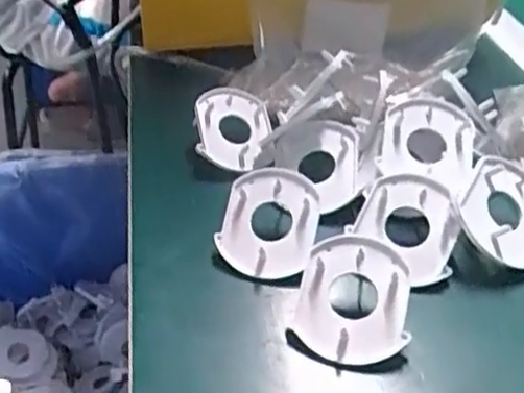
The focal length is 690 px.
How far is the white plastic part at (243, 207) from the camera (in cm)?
43.2
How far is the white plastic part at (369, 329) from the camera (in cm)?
37.6
